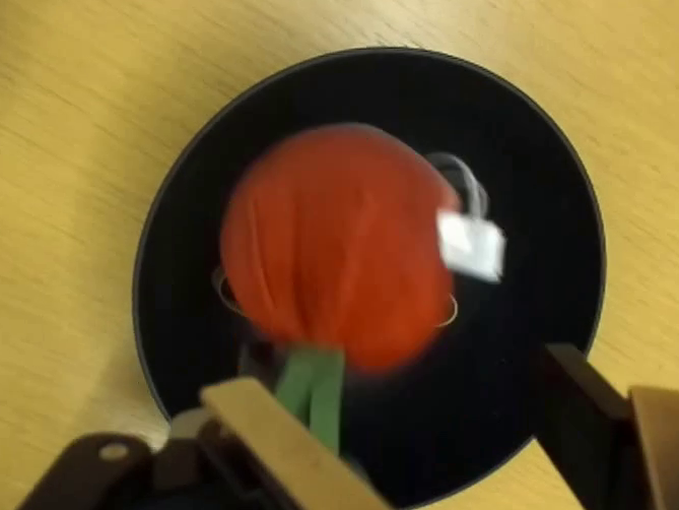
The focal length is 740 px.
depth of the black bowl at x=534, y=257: 30.6 centimetres
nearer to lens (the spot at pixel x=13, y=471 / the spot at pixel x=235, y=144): the spot at pixel x=235, y=144
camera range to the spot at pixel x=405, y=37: 31.1 centimetres
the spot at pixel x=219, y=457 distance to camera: 11.3 centimetres
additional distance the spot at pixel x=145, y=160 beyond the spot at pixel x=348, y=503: 20.3 centimetres
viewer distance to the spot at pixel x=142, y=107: 29.2 centimetres
